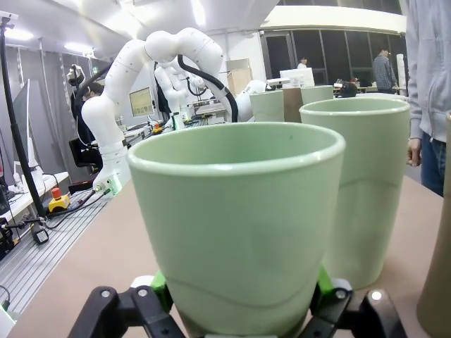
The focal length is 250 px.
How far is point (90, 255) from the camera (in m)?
0.340
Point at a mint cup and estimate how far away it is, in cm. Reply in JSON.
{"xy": [236, 225], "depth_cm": 6.0}
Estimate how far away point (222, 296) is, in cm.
7.2
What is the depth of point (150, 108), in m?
3.157
